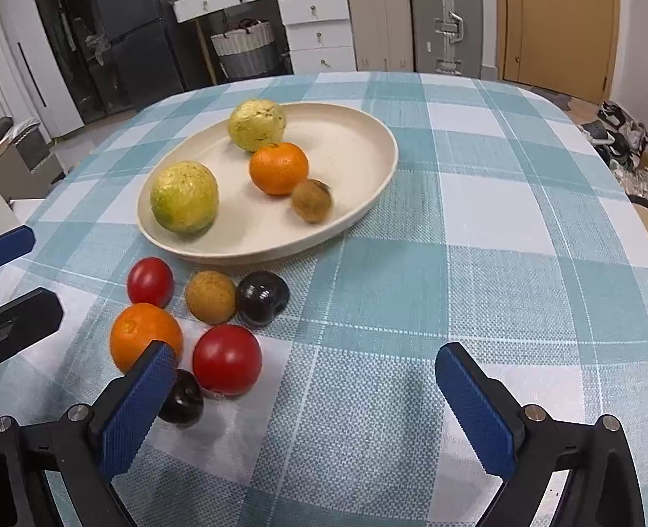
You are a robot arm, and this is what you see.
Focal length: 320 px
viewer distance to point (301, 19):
60.7 inches
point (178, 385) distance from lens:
4.7 inches
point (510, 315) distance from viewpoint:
5.7 inches
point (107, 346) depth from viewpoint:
6.3 inches
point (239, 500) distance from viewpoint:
4.1 inches
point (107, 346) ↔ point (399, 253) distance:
7.5 inches
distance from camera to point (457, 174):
8.8 inches
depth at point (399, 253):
7.1 inches
